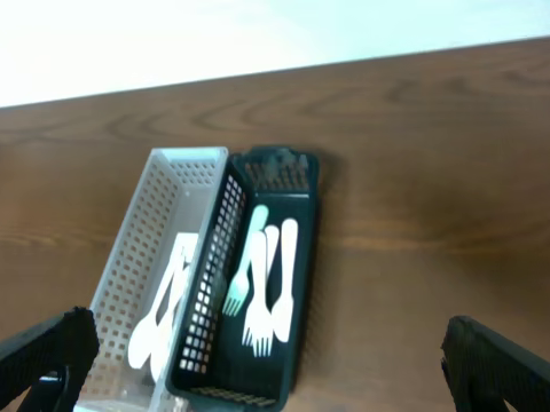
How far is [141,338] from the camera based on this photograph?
0.48 metres

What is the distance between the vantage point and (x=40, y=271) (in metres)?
0.59

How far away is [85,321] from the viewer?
9.1 centimetres

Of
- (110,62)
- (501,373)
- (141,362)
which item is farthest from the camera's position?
(110,62)

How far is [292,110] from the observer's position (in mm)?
614

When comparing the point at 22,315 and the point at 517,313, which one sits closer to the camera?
the point at 517,313

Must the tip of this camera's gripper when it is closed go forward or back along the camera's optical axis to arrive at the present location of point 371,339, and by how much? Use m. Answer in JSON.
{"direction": "forward", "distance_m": 0.325}

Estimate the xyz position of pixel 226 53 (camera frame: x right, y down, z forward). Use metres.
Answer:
(-0.086, -0.270, 0.651)

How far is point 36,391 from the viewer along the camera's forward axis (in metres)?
0.08

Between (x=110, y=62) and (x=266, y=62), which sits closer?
(x=266, y=62)

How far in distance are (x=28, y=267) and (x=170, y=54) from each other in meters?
0.44

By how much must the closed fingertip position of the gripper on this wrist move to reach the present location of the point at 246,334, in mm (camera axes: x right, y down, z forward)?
(-32, 120, 352)

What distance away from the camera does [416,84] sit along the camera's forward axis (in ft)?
1.88

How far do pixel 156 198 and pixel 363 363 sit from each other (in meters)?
0.35

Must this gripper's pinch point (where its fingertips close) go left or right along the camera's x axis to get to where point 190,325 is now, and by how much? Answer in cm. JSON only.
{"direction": "left", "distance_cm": 9.0}

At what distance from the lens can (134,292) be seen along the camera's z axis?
494mm

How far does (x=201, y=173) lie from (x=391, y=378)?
35.7cm

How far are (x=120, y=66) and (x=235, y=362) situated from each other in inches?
23.06

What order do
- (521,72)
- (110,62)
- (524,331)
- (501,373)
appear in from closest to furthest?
(501,373)
(524,331)
(521,72)
(110,62)

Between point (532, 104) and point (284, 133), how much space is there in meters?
0.34

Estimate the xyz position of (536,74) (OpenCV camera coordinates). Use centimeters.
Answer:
(36.8, -18.5, 52.5)

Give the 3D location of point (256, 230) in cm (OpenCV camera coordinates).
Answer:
(-2.6, 3.4, 51.4)

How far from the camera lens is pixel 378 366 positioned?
40.5cm

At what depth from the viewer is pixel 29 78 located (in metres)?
0.77

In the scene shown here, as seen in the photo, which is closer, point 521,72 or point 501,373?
point 501,373

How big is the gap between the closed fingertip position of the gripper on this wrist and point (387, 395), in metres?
0.36
